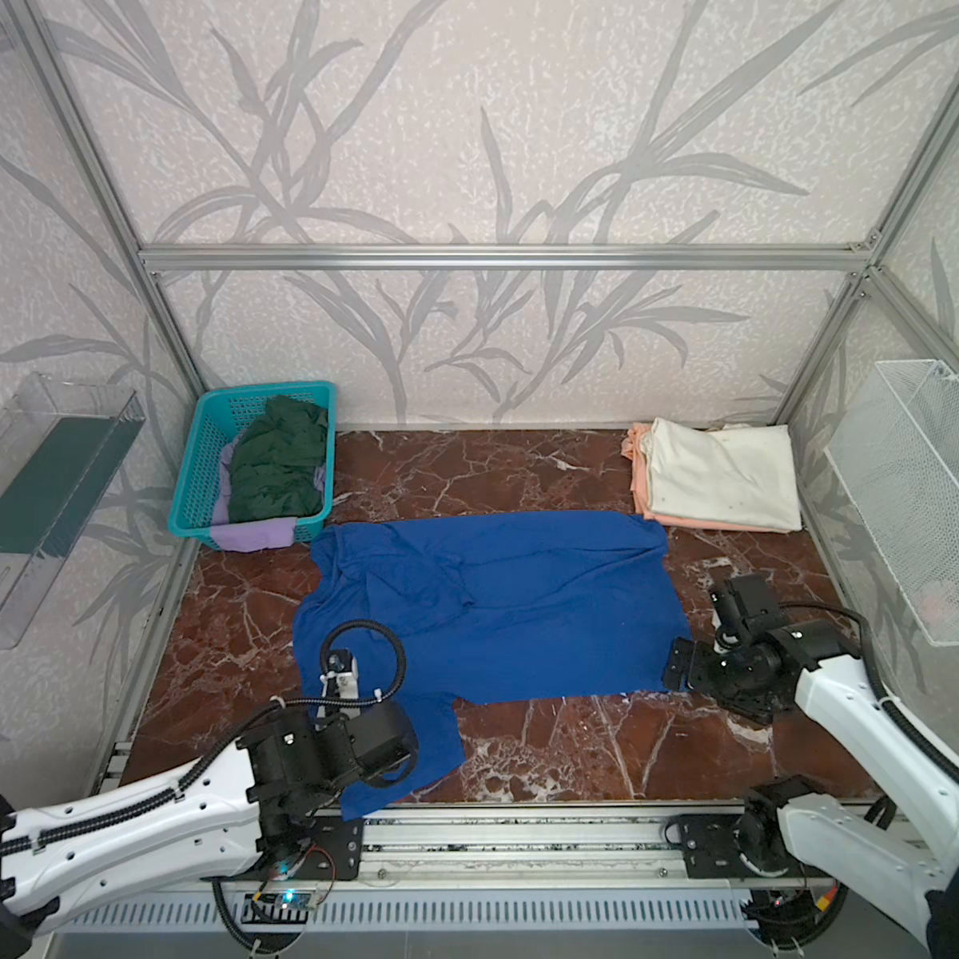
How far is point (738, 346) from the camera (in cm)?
114.5
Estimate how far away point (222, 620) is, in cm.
96.1
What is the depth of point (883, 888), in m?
0.51
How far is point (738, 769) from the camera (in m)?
0.82
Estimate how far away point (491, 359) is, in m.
1.16
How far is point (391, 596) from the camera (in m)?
0.97
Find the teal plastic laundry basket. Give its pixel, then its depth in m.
(217, 414), 1.177 m
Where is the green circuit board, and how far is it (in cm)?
(258, 906), 72.0 cm
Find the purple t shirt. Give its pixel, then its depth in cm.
(246, 536), 94.5 cm
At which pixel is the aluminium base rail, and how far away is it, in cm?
(410, 850), 76.3 cm
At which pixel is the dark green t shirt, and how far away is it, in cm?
(276, 461), 108.7 cm
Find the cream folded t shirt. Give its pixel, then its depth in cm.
(738, 477), 109.8 cm
